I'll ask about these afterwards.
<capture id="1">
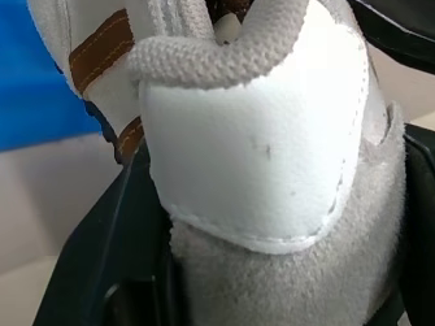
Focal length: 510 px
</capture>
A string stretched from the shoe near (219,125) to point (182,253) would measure 2 centimetres.
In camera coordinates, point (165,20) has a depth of 7 centimetres.
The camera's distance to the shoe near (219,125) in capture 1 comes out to 6 centimetres.
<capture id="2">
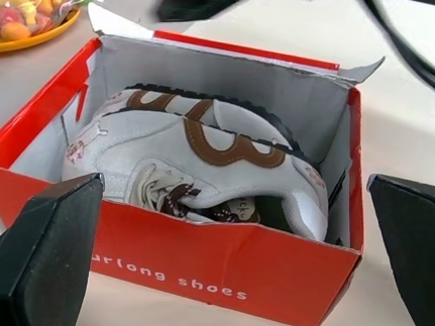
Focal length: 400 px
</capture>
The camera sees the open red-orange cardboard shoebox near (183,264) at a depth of 21 centimetres.
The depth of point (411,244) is 9 centimetres.
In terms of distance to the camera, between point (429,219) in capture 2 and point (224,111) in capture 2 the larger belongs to point (224,111) in capture 2.
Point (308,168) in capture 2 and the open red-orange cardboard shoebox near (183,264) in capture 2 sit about 9 centimetres from each other.
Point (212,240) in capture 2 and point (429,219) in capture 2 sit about 12 centimetres from each other.
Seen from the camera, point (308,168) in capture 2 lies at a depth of 22 centimetres.
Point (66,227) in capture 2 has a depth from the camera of 8 centimetres.
